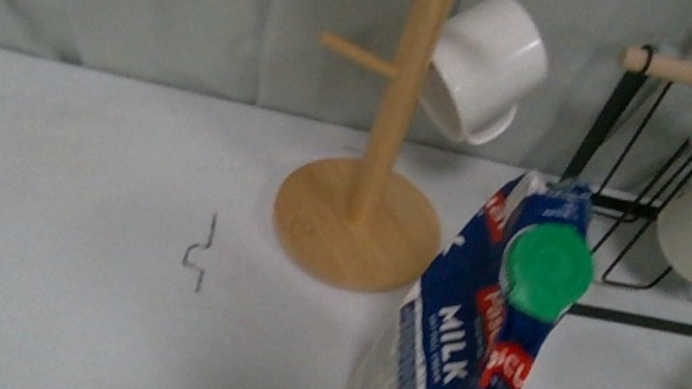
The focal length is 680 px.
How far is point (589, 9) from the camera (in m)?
0.451
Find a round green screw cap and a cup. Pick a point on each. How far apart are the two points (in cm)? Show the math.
Round green screw cap: pixel (550, 260), depth ≈ 24.2 cm
Cup: pixel (489, 56), depth ≈ 40.1 cm
Gap in the image plane ≈ 12.6 cm
Depth gap = 40.1 - 24.2 = 15.9 cm
Distance = sqrt(gap in the image plane^2 + depth gap^2) = sqrt(12.6^2 + 15.9^2) = 20.3 cm
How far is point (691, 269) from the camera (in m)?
0.458
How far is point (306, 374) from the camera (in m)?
0.428
